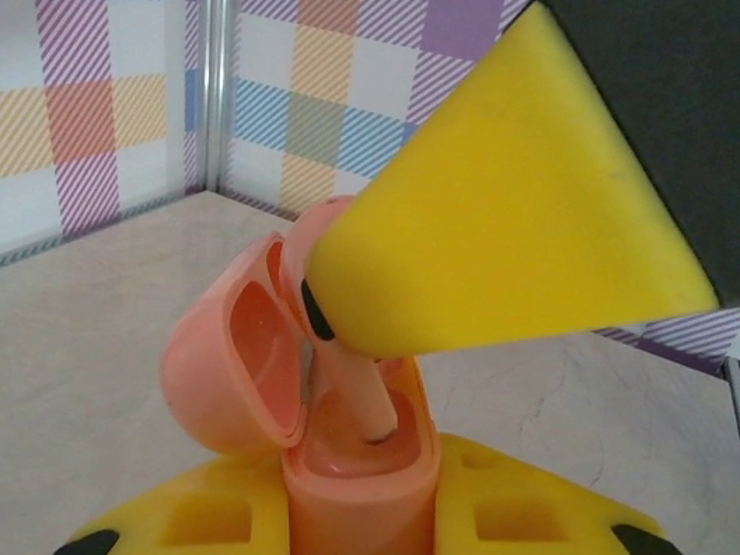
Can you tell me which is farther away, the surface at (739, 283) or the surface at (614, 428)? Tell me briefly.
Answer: My answer is the surface at (614, 428).
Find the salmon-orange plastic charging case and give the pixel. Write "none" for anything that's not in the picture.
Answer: (355, 498)
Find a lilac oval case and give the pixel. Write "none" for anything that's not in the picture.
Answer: none
